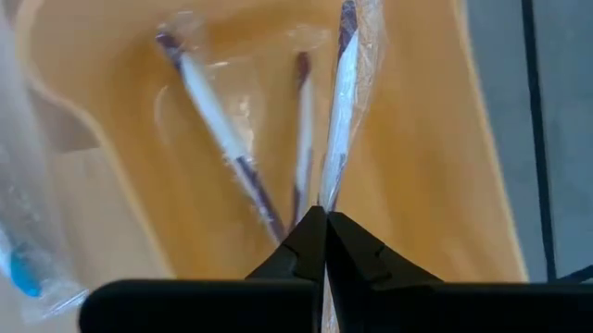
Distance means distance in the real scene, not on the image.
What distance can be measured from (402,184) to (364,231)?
115 millimetres

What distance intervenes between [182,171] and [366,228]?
11.8 centimetres

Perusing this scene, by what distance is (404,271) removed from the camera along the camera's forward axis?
0.203ft

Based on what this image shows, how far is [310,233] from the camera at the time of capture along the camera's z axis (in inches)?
3.20

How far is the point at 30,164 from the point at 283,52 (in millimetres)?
139

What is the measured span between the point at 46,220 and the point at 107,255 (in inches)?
1.26

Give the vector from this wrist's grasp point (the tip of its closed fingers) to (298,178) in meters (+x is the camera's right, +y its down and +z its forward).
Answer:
(-0.009, -0.012, 0.068)

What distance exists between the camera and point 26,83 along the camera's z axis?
139 millimetres

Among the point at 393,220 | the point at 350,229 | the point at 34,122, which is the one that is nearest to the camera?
the point at 350,229

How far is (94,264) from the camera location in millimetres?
151

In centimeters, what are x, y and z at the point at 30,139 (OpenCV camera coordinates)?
(-12.5, -1.3, 14.0)

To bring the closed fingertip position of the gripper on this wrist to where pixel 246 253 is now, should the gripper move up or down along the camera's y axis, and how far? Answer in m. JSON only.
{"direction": "down", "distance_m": 0.032}

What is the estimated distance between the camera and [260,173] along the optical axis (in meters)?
0.171

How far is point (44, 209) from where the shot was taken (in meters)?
0.143

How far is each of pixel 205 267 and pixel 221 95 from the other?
3.77 inches

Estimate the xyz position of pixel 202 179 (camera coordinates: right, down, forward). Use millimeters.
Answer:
(-52, 7, 165)

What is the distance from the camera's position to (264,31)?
16.7cm

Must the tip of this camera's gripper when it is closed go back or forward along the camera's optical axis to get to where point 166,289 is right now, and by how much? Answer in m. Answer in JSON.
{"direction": "back", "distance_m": 0.075}

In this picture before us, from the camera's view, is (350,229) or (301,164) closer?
(350,229)

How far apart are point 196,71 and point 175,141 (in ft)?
0.125

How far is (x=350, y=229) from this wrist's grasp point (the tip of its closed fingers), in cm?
2.5

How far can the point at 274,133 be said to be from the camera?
17.3 cm

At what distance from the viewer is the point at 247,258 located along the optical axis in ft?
0.573

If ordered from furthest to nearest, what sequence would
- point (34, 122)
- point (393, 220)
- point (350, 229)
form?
point (393, 220)
point (34, 122)
point (350, 229)

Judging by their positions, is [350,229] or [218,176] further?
[218,176]

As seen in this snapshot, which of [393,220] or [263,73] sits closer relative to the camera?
[263,73]

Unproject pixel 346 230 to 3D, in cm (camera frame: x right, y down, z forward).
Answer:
(1.4, 1.8, 8.4)
